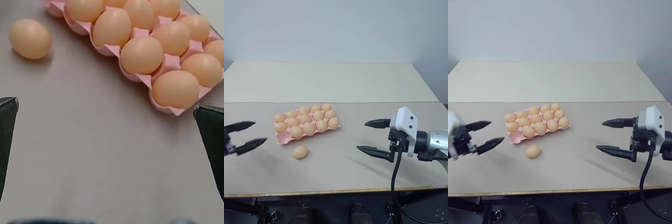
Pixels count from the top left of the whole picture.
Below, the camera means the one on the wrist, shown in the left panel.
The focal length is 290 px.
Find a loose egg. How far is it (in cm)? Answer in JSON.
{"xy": [31, 38], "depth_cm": 28.8}
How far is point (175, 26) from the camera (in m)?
0.31
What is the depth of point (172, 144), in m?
0.27
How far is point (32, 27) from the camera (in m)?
0.29
